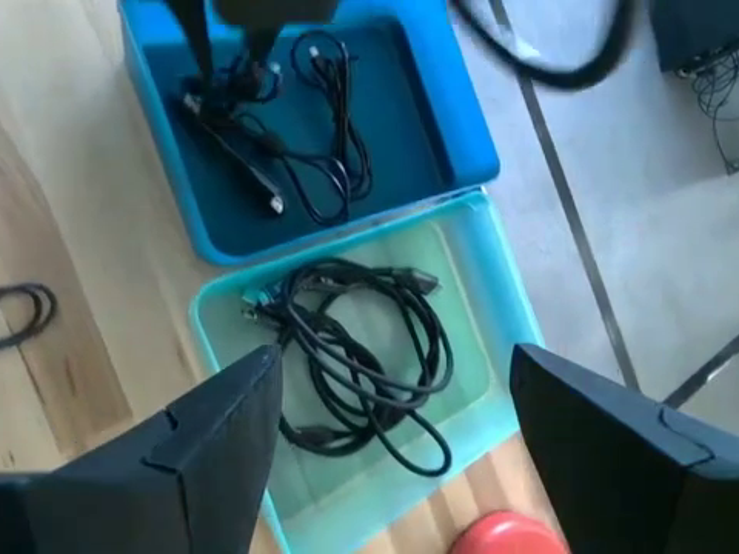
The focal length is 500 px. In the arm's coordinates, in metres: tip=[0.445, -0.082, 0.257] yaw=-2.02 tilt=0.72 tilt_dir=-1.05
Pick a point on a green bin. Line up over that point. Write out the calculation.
Green bin: pixel (510, 308)
Going straight down, the gripper lands at: (199, 377)
Gap right in the picture ≈ 0.250 m
Gap up in the picture ≈ 0.061 m
Picture right, in the arm's axes = (cos(yaw), sin(yaw)) = (cos(-2.02), sin(-2.02)) = (-0.434, -0.901)
Picture up, in the arm's axes = (-sin(yaw), cos(yaw)) = (0.901, -0.434)
Move = gap right × picture right + gap up × picture up = 0.250 × (-0.434, -0.901) + 0.061 × (0.901, -0.434) = (-0.054, -0.252) m
Target = tip + move = (0.445, -0.082) + (-0.054, -0.252) = (0.391, -0.334) m
Length of the move = √((-0.054)² + (-0.252)²) = 0.258 m
Lined up to begin with (within 0.02 m)? 0.258 ≥ 0.02, so no
